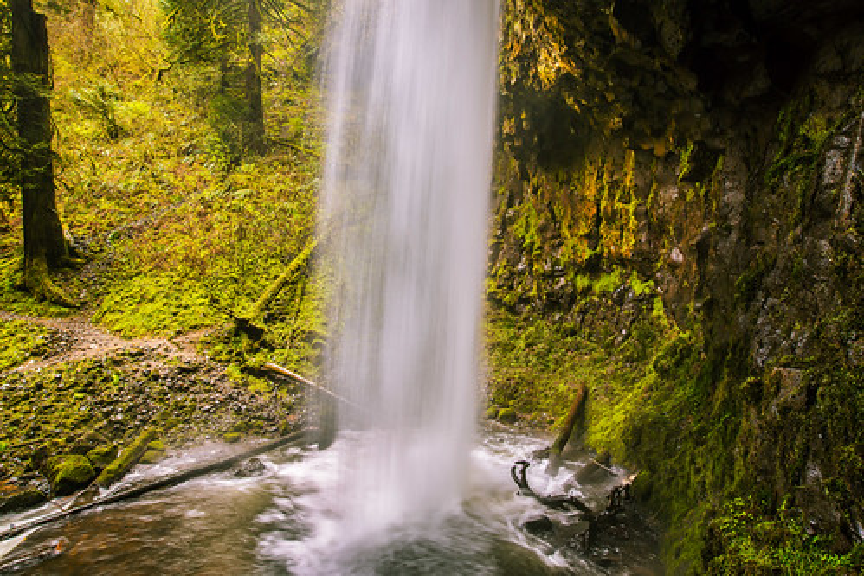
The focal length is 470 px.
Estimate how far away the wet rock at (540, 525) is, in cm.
528.9
